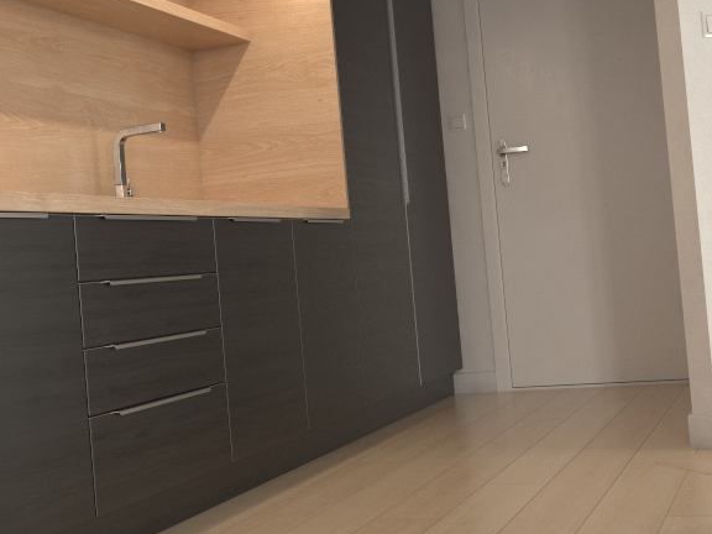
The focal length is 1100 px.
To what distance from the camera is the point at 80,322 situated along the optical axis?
8.37 ft

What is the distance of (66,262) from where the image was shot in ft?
8.24

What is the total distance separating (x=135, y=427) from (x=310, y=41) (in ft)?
6.09

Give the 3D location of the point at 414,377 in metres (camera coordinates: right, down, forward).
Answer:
(0.24, 0.46, 4.53)

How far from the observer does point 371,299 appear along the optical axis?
416cm

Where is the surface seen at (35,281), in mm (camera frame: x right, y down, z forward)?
(-685, 29, 2410)

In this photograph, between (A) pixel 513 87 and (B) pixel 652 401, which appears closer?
(B) pixel 652 401

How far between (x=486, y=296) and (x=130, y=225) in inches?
104

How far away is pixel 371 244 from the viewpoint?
4.21 metres

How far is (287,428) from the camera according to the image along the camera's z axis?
344 centimetres

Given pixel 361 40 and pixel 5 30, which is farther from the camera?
pixel 361 40

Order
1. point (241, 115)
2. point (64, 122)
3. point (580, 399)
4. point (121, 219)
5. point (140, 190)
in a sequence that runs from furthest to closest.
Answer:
point (580, 399), point (241, 115), point (140, 190), point (64, 122), point (121, 219)

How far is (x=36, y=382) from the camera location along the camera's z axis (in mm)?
2393

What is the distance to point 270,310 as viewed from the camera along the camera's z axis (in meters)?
3.40

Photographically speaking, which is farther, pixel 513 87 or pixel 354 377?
pixel 513 87

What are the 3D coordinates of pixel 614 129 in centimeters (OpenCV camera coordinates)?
(116, -62, 484)

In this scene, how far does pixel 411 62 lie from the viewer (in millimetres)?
4805

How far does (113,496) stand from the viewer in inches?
103

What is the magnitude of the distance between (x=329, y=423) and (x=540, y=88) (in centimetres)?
199

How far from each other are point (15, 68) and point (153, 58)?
2.50 ft

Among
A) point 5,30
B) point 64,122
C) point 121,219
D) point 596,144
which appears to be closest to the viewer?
point 121,219

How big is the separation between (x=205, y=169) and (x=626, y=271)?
192 cm

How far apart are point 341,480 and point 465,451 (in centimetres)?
48
